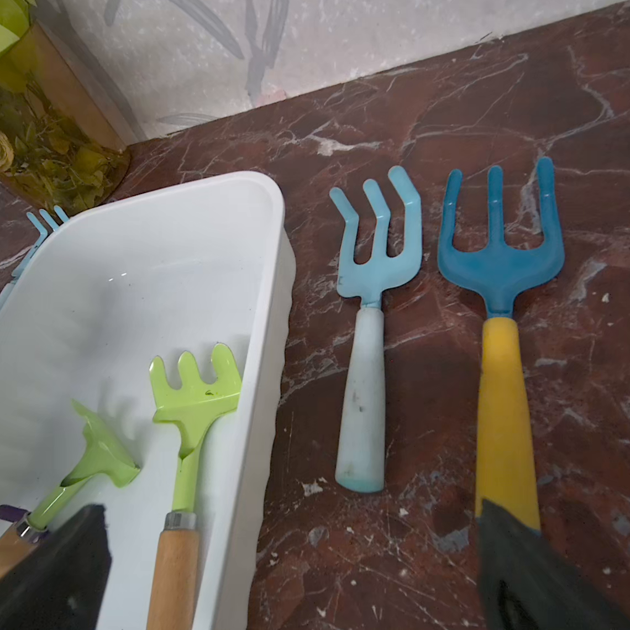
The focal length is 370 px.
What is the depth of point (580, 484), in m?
0.18
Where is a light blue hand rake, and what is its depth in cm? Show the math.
Position in the image: (386, 271)
Endpoints: (375, 181), (381, 489)
Size in the image = √((381 - 375)² + (489 - 181)²) = 308 px
Real size ≈ 20.2 cm
Depth = focal length · real size / size in the image = 370 · 20.2 / 308 = 24.3 cm
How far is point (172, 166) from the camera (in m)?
0.47
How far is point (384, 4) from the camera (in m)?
0.39
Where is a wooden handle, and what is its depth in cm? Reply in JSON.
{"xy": [173, 600], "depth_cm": 19.4}
